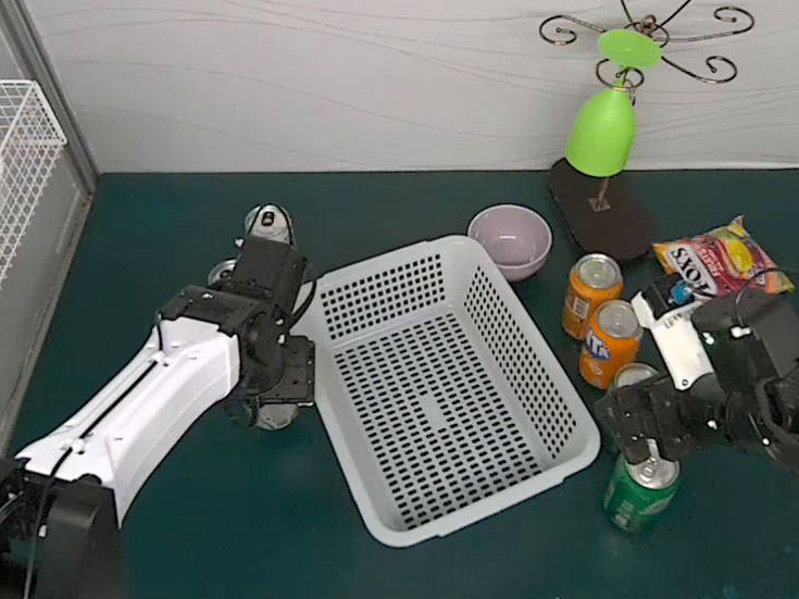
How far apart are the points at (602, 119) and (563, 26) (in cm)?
12.3
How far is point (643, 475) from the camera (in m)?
0.816
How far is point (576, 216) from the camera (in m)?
1.173
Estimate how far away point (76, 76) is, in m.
1.109
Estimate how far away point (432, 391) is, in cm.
99.8
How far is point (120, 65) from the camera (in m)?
1.099
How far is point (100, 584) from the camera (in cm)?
44.7
